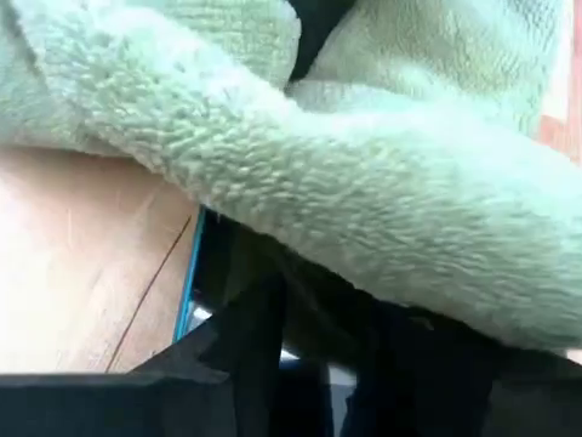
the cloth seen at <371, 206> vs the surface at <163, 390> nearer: The surface at <163, 390>
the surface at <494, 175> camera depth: 2.6 inches
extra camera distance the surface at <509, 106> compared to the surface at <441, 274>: 2.5 inches
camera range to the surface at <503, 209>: 2.5 inches
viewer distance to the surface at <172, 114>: 3.0 inches
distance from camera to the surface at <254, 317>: 3.0 inches
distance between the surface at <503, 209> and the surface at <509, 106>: 3.2 inches
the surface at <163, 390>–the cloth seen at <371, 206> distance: 1.8 inches
